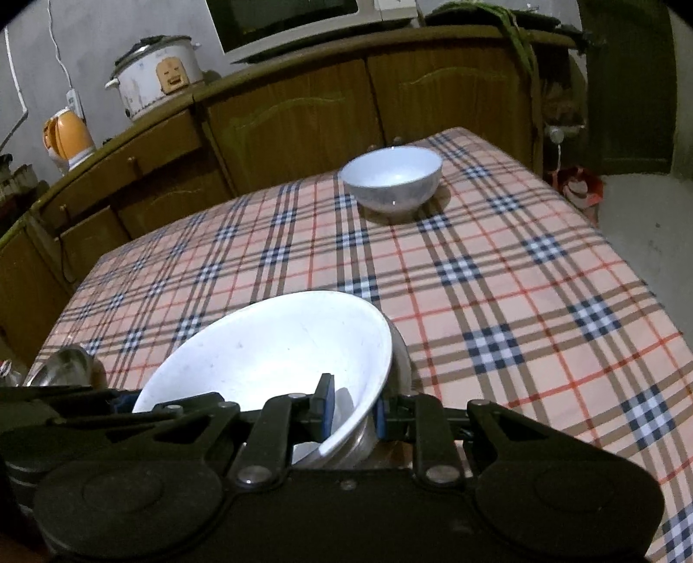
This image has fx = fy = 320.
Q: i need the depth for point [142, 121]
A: 58 cm.
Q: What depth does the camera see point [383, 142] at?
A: 65 cm.
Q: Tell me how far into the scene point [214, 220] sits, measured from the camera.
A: 54 cm.
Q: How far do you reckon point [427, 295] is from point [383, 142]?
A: 50 cm.
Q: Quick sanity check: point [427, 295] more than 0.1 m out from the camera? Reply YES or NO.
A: YES.
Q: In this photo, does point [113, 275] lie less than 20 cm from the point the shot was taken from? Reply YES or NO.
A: NO.
